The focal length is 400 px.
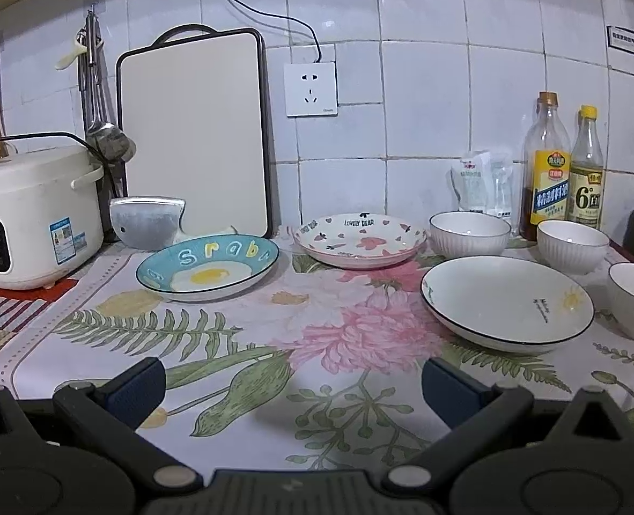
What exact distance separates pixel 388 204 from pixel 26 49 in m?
0.826

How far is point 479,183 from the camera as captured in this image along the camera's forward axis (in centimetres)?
62.3

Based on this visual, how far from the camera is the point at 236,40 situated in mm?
584

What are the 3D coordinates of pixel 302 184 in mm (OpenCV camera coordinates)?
(-24, -126, 690)

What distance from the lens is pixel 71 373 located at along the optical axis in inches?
13.42

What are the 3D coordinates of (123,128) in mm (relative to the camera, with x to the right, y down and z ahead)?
(-343, -236, 636)

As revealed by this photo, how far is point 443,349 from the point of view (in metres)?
0.367

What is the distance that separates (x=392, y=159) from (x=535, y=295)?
0.341 meters

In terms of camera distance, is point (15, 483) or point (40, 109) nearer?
point (15, 483)

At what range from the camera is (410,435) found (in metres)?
0.274

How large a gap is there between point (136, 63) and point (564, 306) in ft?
2.468

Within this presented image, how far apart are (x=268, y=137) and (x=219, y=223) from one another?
0.170 m

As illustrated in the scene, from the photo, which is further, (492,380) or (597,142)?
(597,142)

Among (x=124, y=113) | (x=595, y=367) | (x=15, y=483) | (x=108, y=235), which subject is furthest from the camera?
(x=108, y=235)

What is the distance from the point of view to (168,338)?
405 mm

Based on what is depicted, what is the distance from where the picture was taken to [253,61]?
593 mm

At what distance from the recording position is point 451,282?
45.2cm
